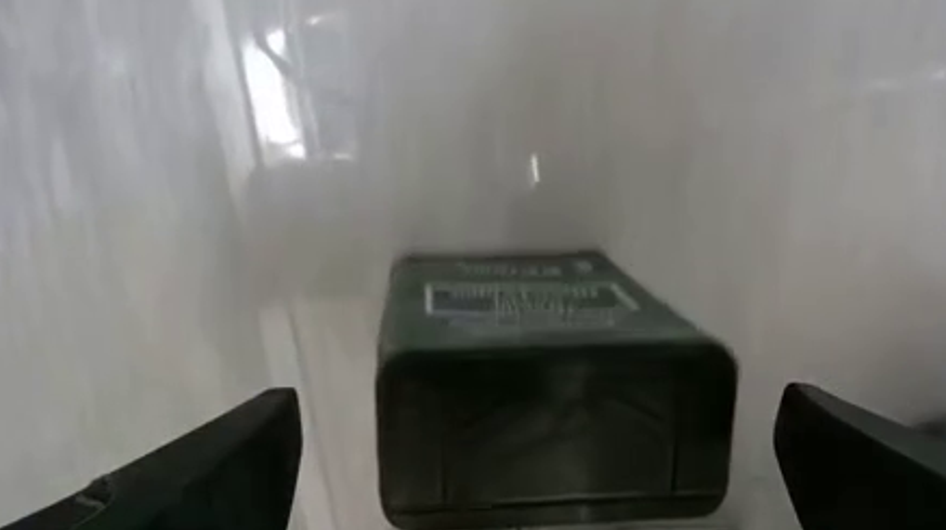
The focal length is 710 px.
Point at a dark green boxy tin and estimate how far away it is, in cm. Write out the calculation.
Pixel: (557, 388)
Edges: (378, 394), (735, 385)
Apparent span = √((735 - 378)² + (394 - 385)²) = 357 px
True span ≈ 5.8 cm
Depth = focal length × true span / apparent span = 710 × 5.8 / 357 = 11.5 cm
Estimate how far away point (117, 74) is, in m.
0.17
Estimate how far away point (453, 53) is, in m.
0.18
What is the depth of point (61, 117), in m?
0.18
